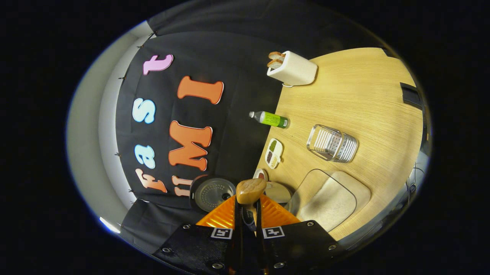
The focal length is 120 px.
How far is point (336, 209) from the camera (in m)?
0.204
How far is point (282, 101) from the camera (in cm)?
72.0
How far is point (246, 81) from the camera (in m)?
0.701
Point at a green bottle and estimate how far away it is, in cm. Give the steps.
Pixel: (268, 118)
Endpoints: (249, 113), (288, 123)
Size in pixels = √((288 - 249)² + (123 - 113)²) = 40 px
Real size ≈ 19.7 cm
Depth = focal length · real size / size in pixels = 120 · 19.7 / 40 = 59.1 cm
